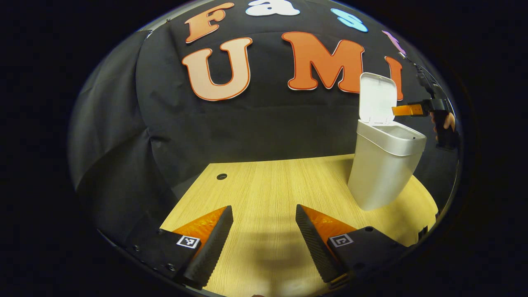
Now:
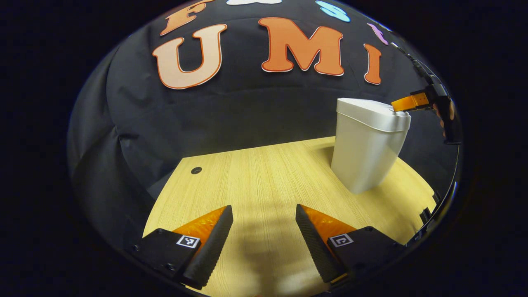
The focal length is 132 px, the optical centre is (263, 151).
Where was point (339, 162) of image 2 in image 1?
[354, 180]
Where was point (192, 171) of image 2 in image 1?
[217, 177]
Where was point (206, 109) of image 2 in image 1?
[235, 122]
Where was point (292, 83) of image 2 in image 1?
[316, 100]
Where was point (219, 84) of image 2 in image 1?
[248, 99]
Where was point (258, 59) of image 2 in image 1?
[284, 76]
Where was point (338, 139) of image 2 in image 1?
[357, 157]
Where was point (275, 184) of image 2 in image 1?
[293, 196]
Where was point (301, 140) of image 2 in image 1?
[323, 155]
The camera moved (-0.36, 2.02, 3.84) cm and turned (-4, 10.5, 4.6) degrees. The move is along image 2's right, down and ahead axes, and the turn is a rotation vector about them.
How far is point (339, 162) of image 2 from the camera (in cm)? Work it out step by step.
In image 1: (354, 180)
Lens distortion: too large to triangulate
Estimated depth ≈ 38.8 cm
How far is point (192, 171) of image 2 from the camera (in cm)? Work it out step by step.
In image 1: (217, 177)
Lens distortion: too large to triangulate
Estimated depth ≈ 49.7 cm
